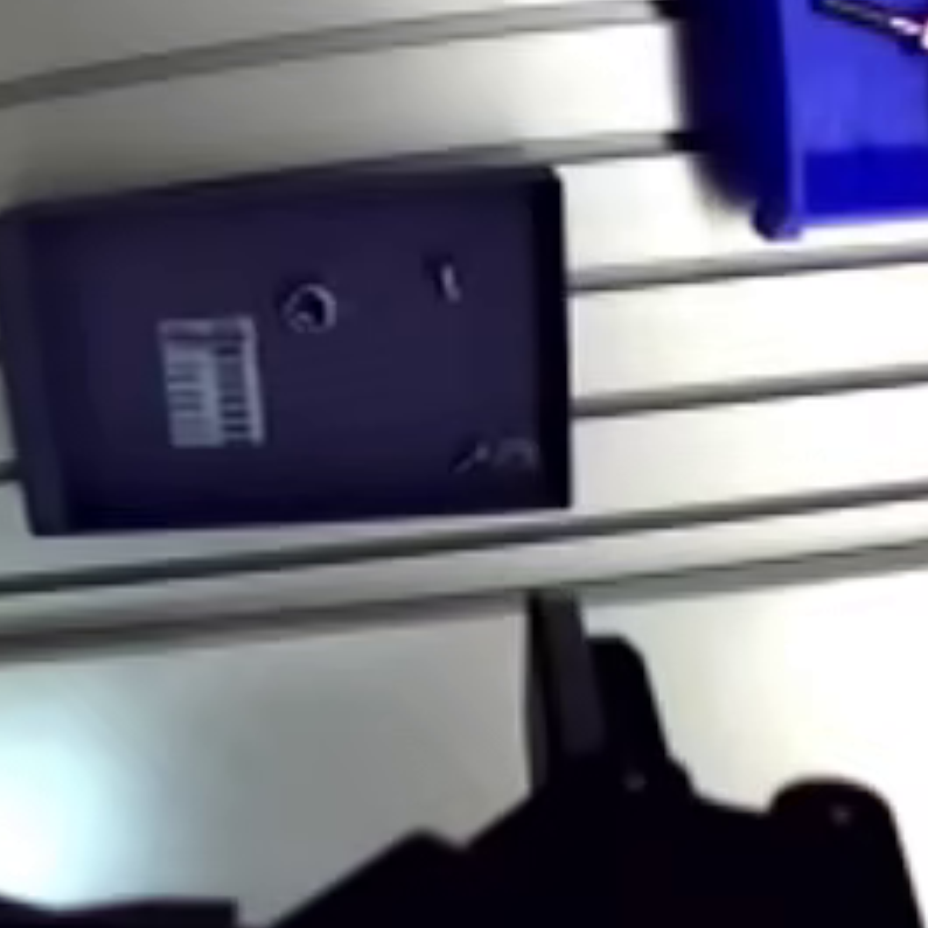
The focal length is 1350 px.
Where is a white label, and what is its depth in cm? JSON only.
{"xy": [208, 344], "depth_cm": 50.4}
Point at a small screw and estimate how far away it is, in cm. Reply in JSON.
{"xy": [919, 29], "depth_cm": 45.1}
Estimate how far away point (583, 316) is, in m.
0.51
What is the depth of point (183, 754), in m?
0.56
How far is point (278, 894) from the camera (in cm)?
59.2
